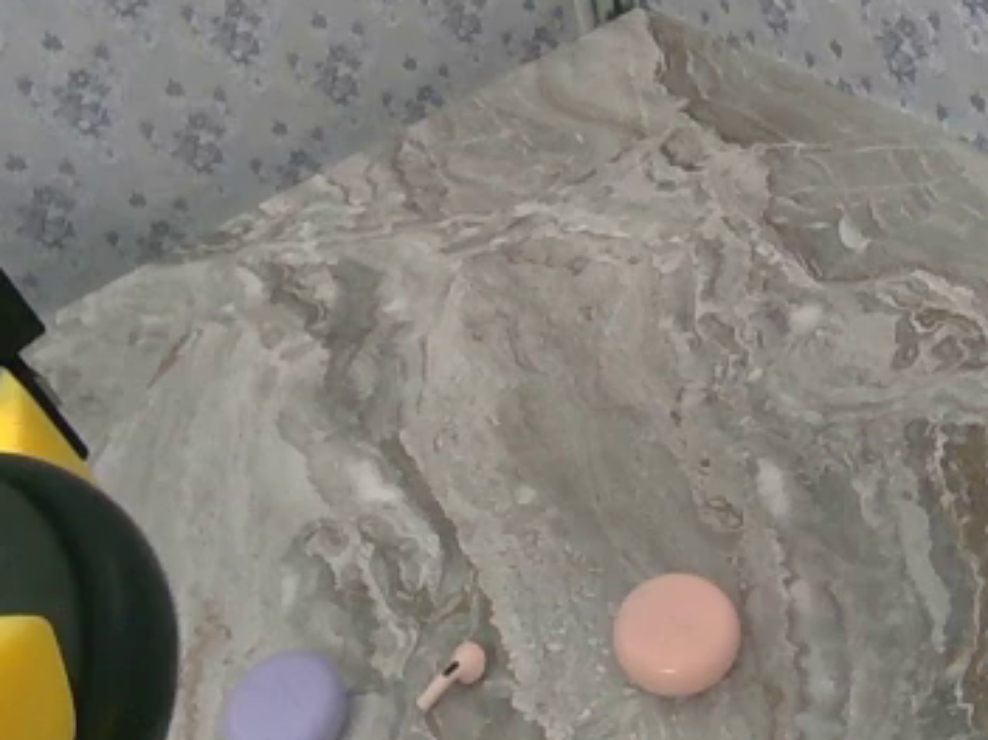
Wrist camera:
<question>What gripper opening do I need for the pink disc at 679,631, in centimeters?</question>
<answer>Something like 5.0 cm.</answer>
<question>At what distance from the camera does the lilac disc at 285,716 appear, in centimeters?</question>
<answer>43.1 cm from the camera.</answer>
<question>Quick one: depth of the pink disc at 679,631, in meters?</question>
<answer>I'd estimate 0.421 m.</answer>
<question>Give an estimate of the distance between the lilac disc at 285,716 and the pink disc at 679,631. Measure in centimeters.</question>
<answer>Best guess: 15.9 cm.</answer>
